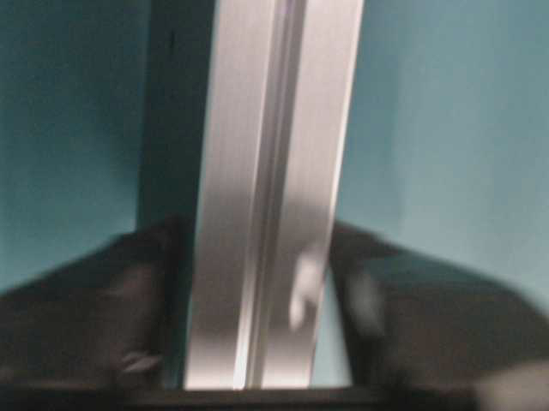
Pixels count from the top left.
(1) Give the pixel coordinates of the rail.
Solution: <270, 197>
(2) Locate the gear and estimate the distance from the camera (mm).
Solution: Not visible
